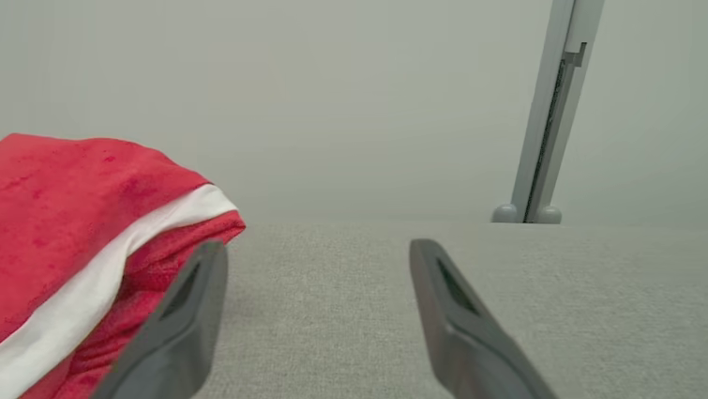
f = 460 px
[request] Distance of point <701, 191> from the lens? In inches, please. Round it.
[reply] 31in from the camera.
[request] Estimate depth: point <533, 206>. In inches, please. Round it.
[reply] It's about 32in away.
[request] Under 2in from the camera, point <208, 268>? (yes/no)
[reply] No.
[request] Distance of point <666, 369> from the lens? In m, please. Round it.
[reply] I'd estimate 0.27m.
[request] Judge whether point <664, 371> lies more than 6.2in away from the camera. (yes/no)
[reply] Yes.
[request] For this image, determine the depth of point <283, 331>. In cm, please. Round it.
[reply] It's 30cm away.
